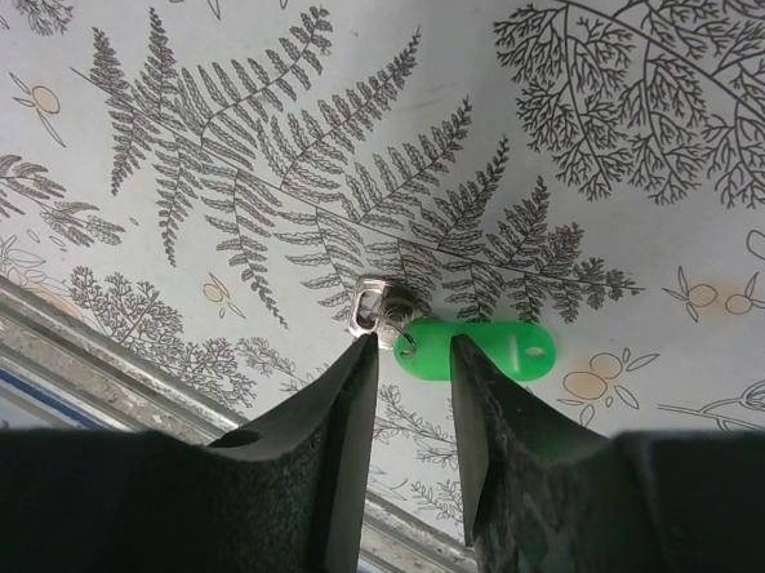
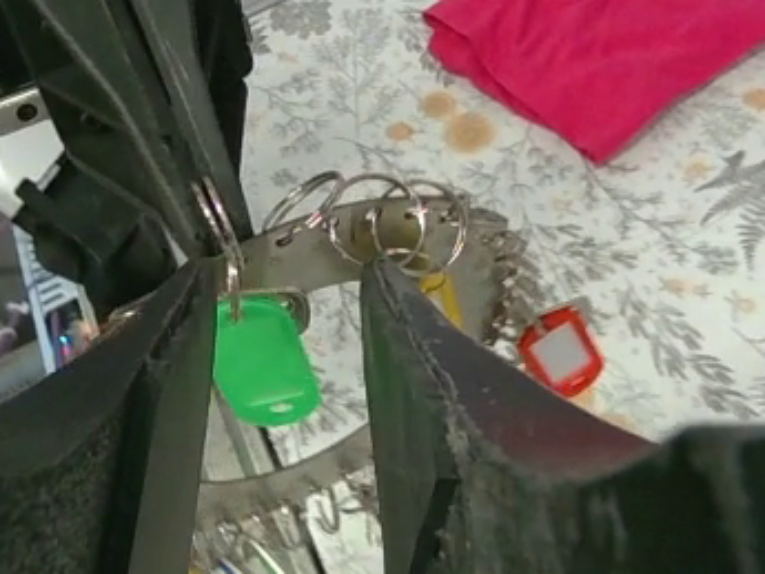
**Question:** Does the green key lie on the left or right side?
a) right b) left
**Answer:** b) left

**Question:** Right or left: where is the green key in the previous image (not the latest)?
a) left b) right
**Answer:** b) right

